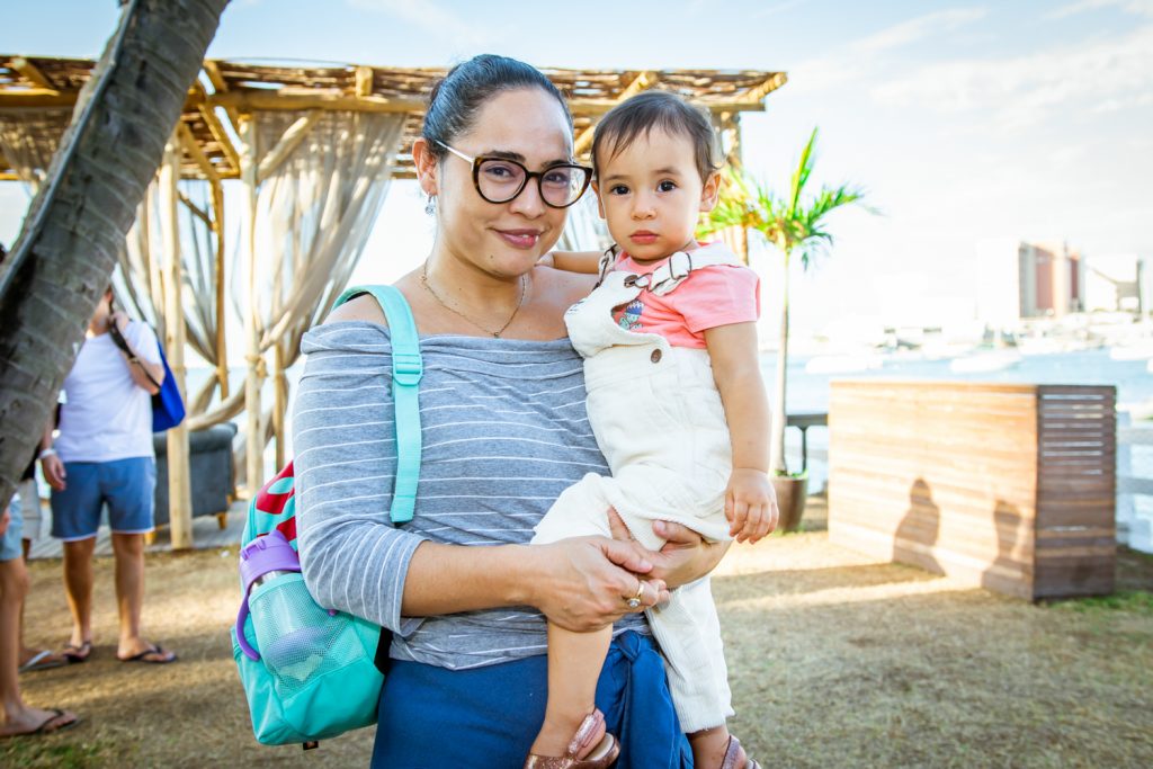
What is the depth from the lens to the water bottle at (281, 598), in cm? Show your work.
Edge pixels: (277, 528), (277, 686)
True span parallel to the image plane ~ 22.6 cm
Span in pixels = 686 - 528 = 158 px
Focal length ~ 820 px
Distance = focal length * true span / span in pixels = 820 * 22.6 / 158 = 117.3 cm
